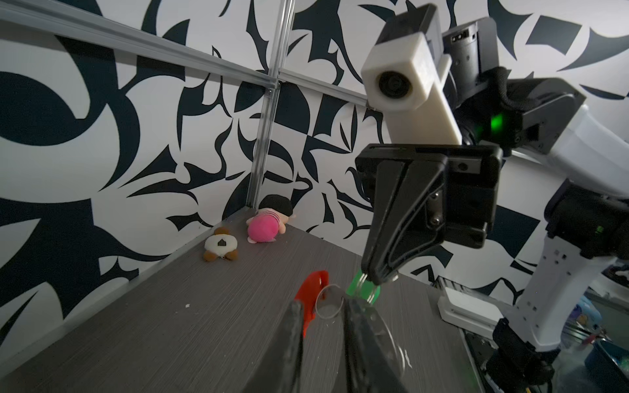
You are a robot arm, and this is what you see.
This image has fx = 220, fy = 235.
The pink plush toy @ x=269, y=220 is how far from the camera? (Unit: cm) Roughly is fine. 65 centimetres
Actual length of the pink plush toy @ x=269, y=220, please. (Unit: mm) 172 millimetres
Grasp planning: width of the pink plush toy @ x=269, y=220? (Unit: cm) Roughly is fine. 10 centimetres
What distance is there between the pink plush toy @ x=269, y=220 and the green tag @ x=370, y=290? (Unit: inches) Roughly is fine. 22 inches
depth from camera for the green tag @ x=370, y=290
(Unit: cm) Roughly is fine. 13 centimetres
